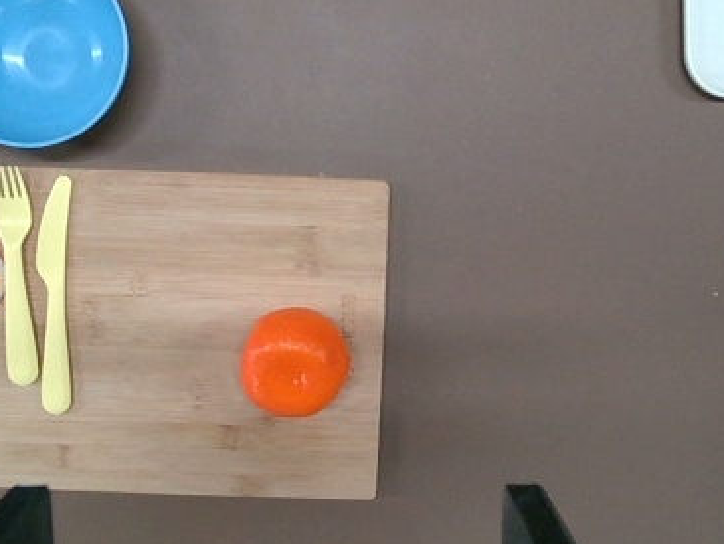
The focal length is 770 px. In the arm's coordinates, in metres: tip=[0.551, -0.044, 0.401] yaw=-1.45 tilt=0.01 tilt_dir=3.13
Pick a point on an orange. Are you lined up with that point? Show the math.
Orange: at (297, 362)
Spot straight below the gripper: (315, 247)
Gap right in the image ≈ -0.012 m
Gap up in the image ≈ -0.067 m
Image right, in the arm's axes = (cos(yaw), sin(yaw)) = (cos(-1.45), sin(-1.45)) = (0.121, -0.993)
Image up, in the arm's axes = (-sin(yaw), cos(yaw)) = (0.993, 0.121)
Move = gap right × image right + gap up × image up = -0.012 × (0.121, -0.993) + (-0.067) × (0.993, 0.121) = (-0.068, 0.004) m
Goal = tip + move = (0.551, -0.044) + (-0.068, 0.004) = (0.483, -0.040) m
Length of the move = √((-0.068)² + 0.004²) = 0.068 m
Lined up (within 0.02 m)? 0.068 ≥ 0.02, so no
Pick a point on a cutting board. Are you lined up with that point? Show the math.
Cutting board: at (179, 258)
Spot straight below the gripper: (315, 247)
Gap right in the image ≈ -0.099 m
Gap up in the image ≈ -0.006 m
Image right, in the arm's axes = (cos(yaw), sin(yaw)) = (cos(-1.45), sin(-1.45)) = (0.121, -0.993)
Image up, in the arm's axes = (-sin(yaw), cos(yaw)) = (0.993, 0.121)
Move = gap right × image right + gap up × image up = -0.099 × (0.121, -0.993) + (-0.006) × (0.993, 0.121) = (-0.018, 0.098) m
Goal = tip + move = (0.551, -0.044) + (-0.018, 0.098) = (0.533, 0.054) m
Length of the move = √((-0.018)² + 0.098²) = 0.100 m
Lined up (within 0.02 m)? 0.100 ≥ 0.02, so no
